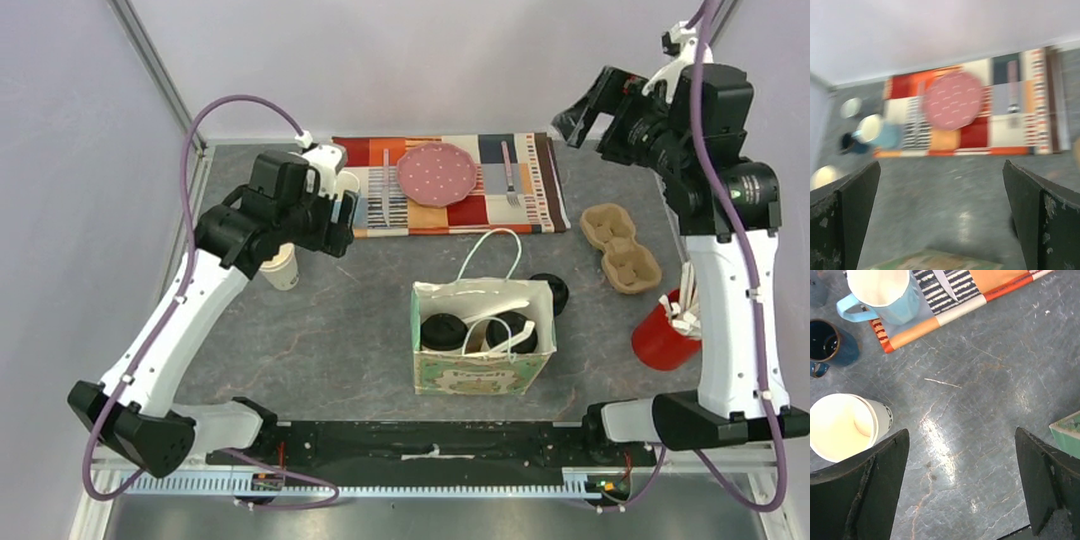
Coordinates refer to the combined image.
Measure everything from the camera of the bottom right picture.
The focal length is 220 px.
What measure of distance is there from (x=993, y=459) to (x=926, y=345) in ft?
0.798

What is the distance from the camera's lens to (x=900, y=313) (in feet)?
1.091

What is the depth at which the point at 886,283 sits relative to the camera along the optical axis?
0.965 feet

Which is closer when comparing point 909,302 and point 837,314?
point 909,302

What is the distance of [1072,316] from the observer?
0.385 meters

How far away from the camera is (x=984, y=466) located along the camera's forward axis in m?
0.407

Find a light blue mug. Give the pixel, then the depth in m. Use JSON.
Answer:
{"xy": [882, 293], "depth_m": 0.295}

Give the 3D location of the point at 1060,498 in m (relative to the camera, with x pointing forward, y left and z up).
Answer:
(0.077, -0.043, -0.035)

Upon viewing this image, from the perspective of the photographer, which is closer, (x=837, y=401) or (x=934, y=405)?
(x=837, y=401)

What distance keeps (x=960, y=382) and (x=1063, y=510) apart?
0.340 m

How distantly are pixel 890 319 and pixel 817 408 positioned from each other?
0.169 m

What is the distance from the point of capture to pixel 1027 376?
39.5 centimetres

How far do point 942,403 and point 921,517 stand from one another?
220mm

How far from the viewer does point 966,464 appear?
409mm

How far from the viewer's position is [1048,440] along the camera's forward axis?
396 mm

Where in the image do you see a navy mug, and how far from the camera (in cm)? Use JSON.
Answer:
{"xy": [821, 340], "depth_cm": 38.3}

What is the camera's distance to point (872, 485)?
95 mm

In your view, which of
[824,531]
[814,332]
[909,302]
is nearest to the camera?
[824,531]

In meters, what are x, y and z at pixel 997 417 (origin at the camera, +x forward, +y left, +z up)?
(0.402, -0.097, -0.023)
